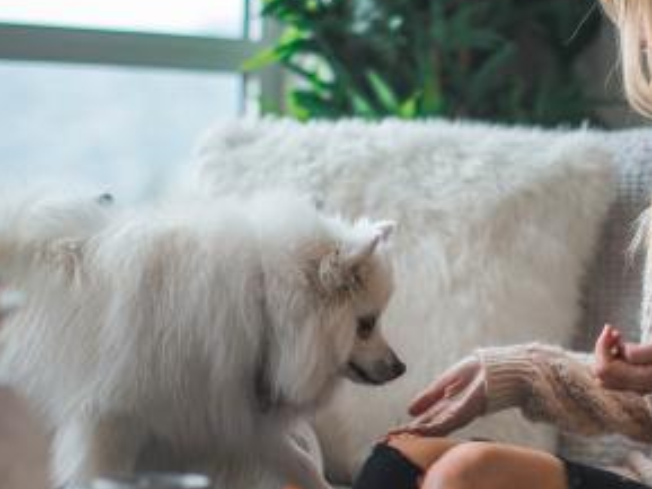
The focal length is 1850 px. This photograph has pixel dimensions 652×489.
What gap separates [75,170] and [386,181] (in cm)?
142

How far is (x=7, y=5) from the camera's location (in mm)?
4036

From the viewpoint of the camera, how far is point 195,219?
2.51 metres

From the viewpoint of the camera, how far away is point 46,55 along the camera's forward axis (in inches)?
159

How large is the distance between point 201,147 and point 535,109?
1057mm

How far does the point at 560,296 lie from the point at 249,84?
1676mm

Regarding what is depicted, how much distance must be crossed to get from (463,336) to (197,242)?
48 centimetres

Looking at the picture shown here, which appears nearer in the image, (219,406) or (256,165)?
(219,406)

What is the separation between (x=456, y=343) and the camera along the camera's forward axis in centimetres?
274

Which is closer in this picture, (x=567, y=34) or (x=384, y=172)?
(x=384, y=172)

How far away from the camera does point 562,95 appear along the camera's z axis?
12.7 feet

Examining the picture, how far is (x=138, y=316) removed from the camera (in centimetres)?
244

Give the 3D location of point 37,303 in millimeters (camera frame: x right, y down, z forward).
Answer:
(-375, 77, 2465)

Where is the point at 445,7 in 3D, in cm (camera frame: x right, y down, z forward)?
(26, -51, 399)

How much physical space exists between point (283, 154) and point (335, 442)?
484mm

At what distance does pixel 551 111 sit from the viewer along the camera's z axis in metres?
3.86

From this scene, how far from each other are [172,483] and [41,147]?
9.07ft

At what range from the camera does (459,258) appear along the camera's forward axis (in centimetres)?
278

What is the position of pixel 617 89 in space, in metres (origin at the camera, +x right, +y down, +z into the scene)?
(0.61, -0.33, 3.88)

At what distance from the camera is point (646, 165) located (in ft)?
9.19

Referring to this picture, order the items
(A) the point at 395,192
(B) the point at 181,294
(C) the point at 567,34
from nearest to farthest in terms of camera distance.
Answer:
(B) the point at 181,294, (A) the point at 395,192, (C) the point at 567,34

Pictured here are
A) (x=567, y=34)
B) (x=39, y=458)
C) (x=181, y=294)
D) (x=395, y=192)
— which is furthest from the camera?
(x=567, y=34)

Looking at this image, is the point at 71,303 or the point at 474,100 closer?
the point at 71,303
